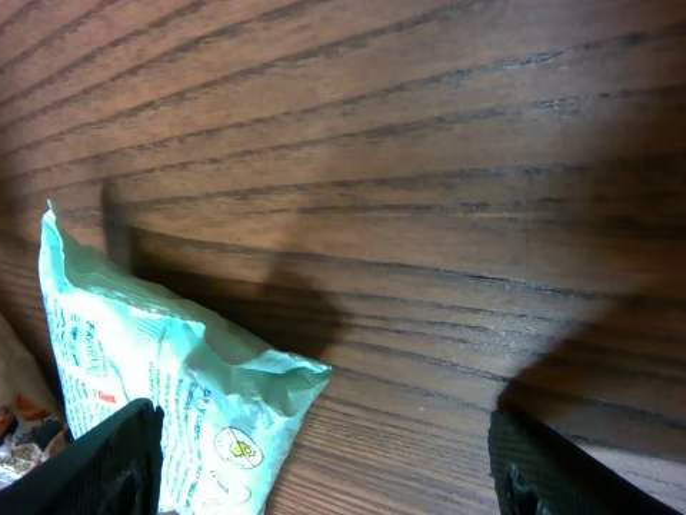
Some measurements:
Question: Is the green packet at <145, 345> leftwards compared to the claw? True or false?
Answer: true

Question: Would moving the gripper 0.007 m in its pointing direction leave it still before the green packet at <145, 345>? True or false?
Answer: true

